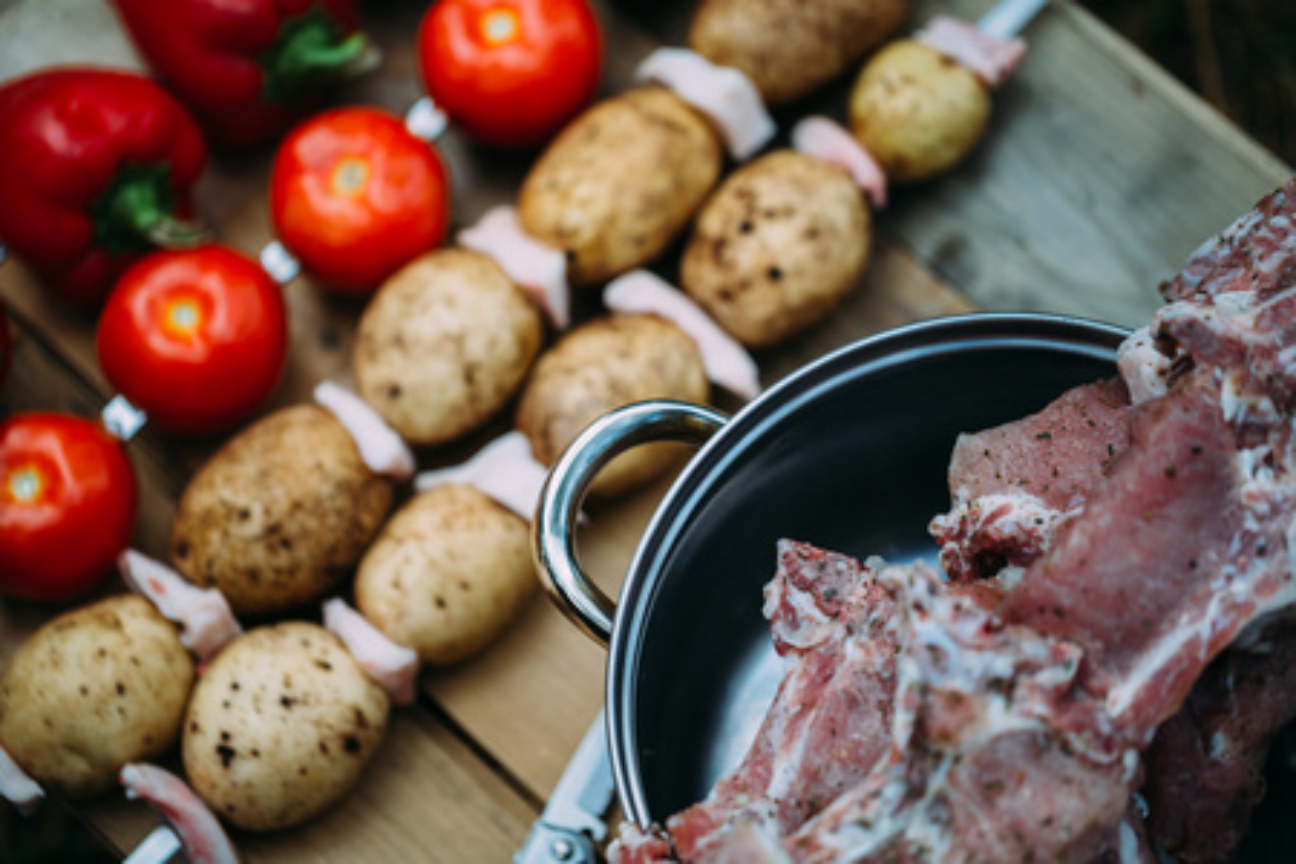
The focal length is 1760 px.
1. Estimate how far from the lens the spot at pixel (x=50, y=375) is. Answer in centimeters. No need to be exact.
Around 56 cm.
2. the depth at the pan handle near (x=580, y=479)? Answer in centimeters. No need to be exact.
About 44 cm.
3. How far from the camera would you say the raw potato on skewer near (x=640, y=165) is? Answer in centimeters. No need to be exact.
54 cm.
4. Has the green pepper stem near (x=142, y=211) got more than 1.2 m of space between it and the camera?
no
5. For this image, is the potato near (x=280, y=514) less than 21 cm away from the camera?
no
